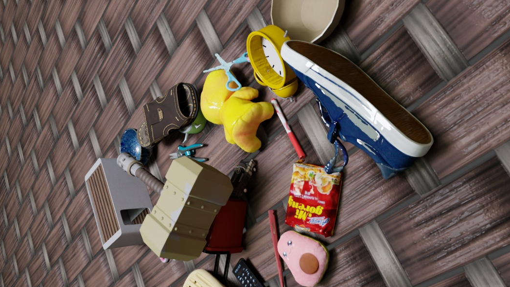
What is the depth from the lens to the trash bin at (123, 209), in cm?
125.2
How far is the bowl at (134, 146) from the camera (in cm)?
122.6
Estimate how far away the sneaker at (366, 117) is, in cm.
73.1
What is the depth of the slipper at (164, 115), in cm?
105.6
